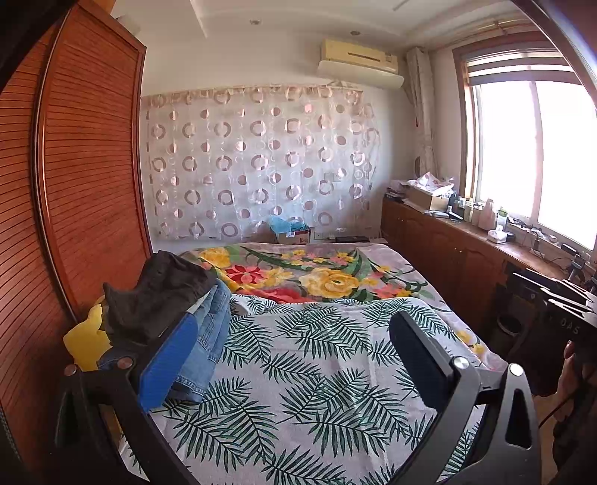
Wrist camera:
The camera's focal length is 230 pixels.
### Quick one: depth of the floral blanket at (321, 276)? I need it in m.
1.18m

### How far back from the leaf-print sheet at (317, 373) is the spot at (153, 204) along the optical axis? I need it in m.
1.48m

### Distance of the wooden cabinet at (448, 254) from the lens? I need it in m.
1.35m

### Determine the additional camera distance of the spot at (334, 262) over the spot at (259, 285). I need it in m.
0.21m

